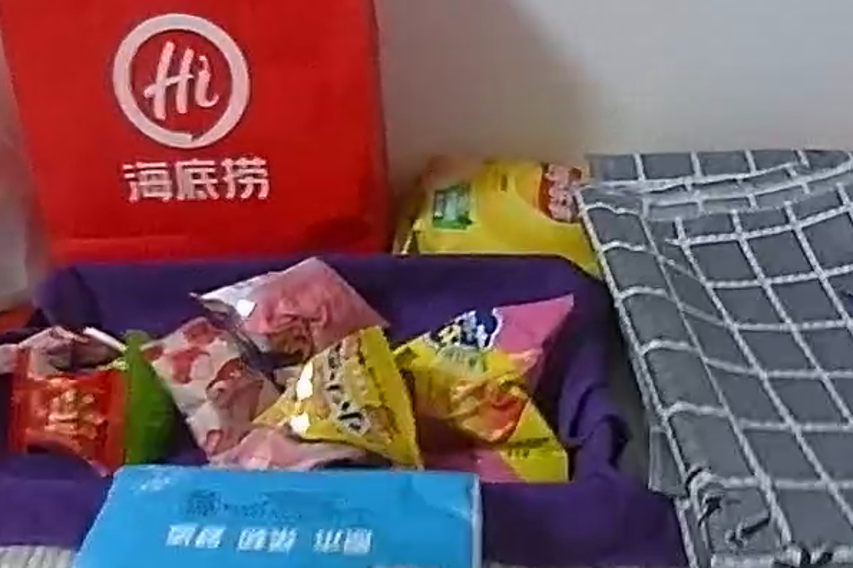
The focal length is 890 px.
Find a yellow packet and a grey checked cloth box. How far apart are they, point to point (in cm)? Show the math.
Yellow packet: at (349, 396), depth ~ 37.8 cm
Grey checked cloth box: at (763, 274), depth ~ 52.4 cm
Difference across the image ~ 23.4 cm
Depth difference = 52.4 - 37.8 = 14.6 cm
Distance = sqrt(difference across the image**2 + depth difference**2) = sqrt(23.4**2 + 14.6**2) = 27.6 cm
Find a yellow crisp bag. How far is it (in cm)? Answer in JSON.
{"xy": [469, 202], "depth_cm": 56.0}
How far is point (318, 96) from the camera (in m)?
0.47
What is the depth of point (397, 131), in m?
0.60
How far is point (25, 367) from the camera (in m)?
0.41
